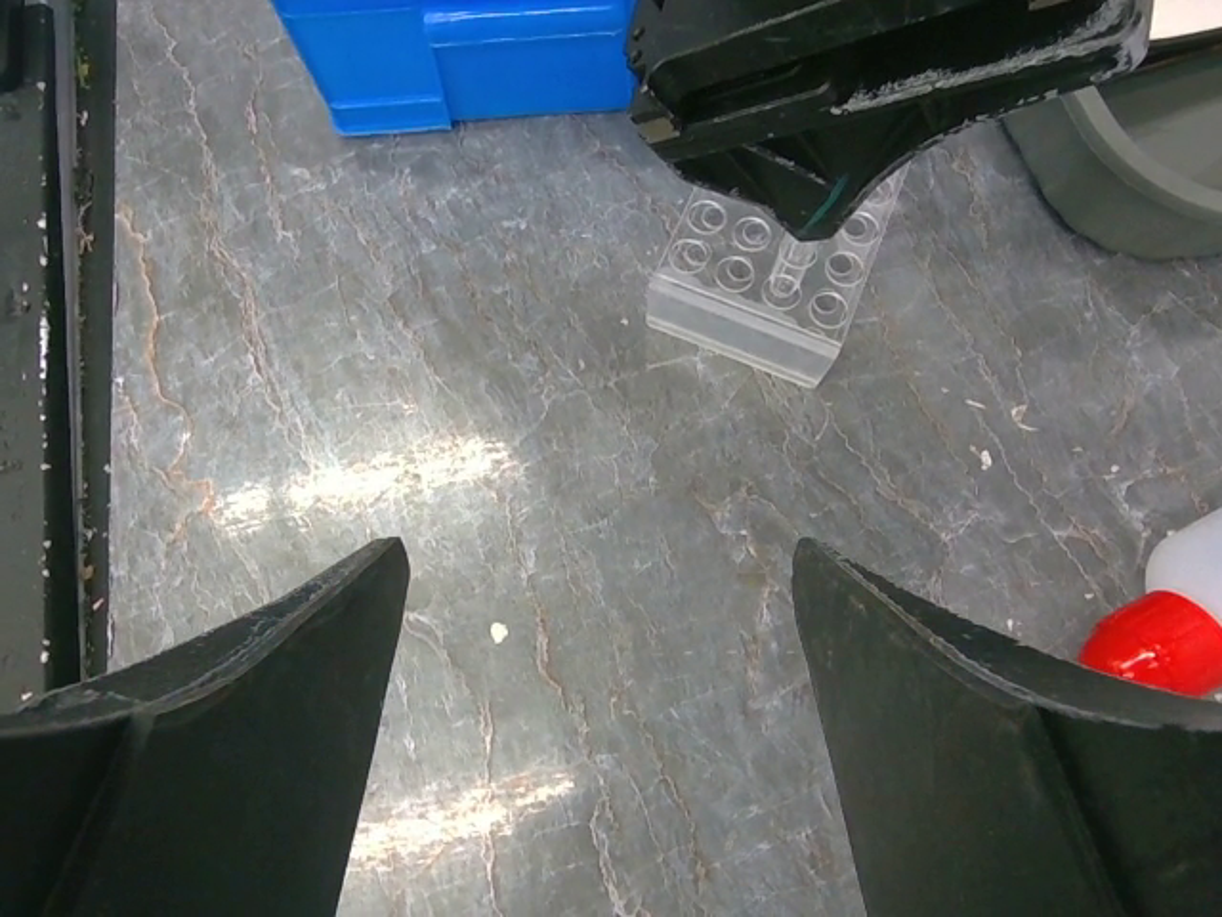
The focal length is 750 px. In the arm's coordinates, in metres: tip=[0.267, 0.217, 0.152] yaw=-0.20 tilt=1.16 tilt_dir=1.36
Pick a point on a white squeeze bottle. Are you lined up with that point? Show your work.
White squeeze bottle: at (1159, 640)
Where the gripper would land if it went straight down: (598, 622)
Error right in the picture ~ 0.180 m
Error up in the picture ~ -0.012 m
Picture right, in the arm's axes = (cos(yaw), sin(yaw)) = (cos(-0.20), sin(-0.20)) = (0.980, -0.199)
Picture up, in the arm's axes = (-sin(yaw), cos(yaw)) = (0.199, 0.980)
Move = error right * picture right + error up * picture up = 0.180 * (0.980, -0.199) + (-0.012) * (0.199, 0.980) = (0.174, -0.048) m
Target = tip + move = (0.267, 0.217) + (0.174, -0.048) = (0.441, 0.169) m
Length of the move = sqrt(0.174**2 + (-0.048)**2) = 0.180 m
Lined up (within 0.02 m)? 0.180 >= 0.02, so no
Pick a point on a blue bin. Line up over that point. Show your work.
Blue bin: at (396, 65)
Where the gripper would land if it went straight down: (598, 622)
Error right in the picture ~ -0.080 m
Error up in the picture ~ 0.215 m
Picture right, in the arm's axes = (cos(yaw), sin(yaw)) = (cos(-0.20), sin(-0.20)) = (0.980, -0.199)
Picture up, in the arm's axes = (-sin(yaw), cos(yaw)) = (0.199, 0.980)
Move = error right * picture right + error up * picture up = -0.080 * (0.980, -0.199) + 0.215 * (0.199, 0.980) = (-0.036, 0.227) m
Target = tip + move = (0.267, 0.217) + (-0.036, 0.227) = (0.231, 0.444) m
Length of the move = sqrt((-0.036)**2 + 0.227**2) = 0.230 m
Lined up to begin with (within 0.02 m)? 0.230 >= 0.02, so no
